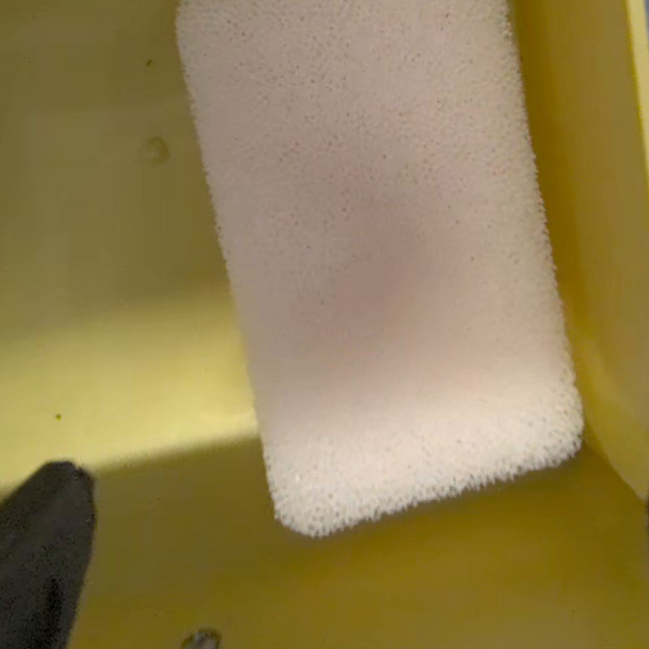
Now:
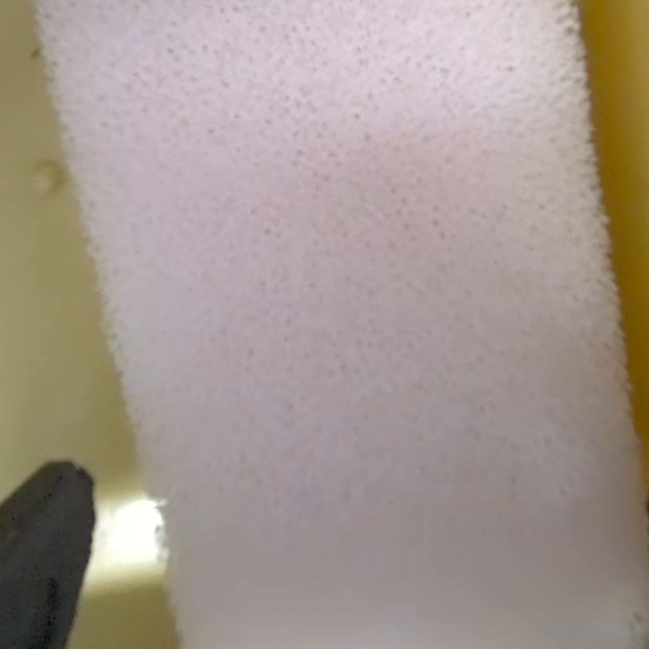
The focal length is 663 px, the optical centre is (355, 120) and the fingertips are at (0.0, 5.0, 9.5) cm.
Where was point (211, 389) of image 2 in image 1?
[291, 272]
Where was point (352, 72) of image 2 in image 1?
[372, 64]
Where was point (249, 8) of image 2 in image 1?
[307, 25]
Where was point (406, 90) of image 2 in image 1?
[406, 75]
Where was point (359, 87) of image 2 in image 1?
[376, 74]
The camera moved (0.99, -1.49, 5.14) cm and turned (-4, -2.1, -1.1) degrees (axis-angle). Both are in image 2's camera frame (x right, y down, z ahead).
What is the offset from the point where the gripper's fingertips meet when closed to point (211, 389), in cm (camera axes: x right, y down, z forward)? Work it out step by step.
Match in image 1: (291, 272)
Lens distortion: small
With the camera's turn undone = (291, 272) rotated by (4, 2.1, 1.1) degrees = (314, 223)
Parallax in y = 223 − 389 = -166 px
Pixels from centre = 223 − 120 = 103 px
Depth = (focal length × move down − pixels from centre × move ahead) / parallax = (663 × (-1.49) − 103 × 5.14) / (-166) = (-987.87 − 529.42) / (-166) = -1517.29 / (-166) = 9.1 cm
Right of the camera ≈ -2.0 cm
Down from the camera ≈ 3.5 cm
Offset = (right, down, depth) − fingertips = (-2.0, 3.5, 9.1) − (0.0, 5.0, 9.5) = (-2.0, -1.5, -0.4) cm
Would the fingertips close on that exact spot? maybe
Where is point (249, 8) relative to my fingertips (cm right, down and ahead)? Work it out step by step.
Match in image 1: (307, 25)
Lens distortion: small
With the camera's turn undone = (307, 25) rotated by (4, 2.1, 1.1) degrees = (333, -23)
Parallax in x = 333 − 249 = 84 px
Pixels from centre = 333 − 355 = -22 px
Depth = (focal length × move right − pixels from centre × move ahead) / parallax = (663 × 0.99 − (-22) × 5.14) / 84 = (656.37 − (-113.08)) / 84 = 769.45 / 84 = 9.2 cm
Right of the camera ≈ -1.5 cm
Down from the camera ≈ -1.4 cm
Offset = (right, down, depth) − fingertips = (-1.5, -1.4, 9.2) − (0.0, 5.0, 9.5) = (-1.5, -6.4, -0.3) cm
Would the fingertips close on that exact spot? no
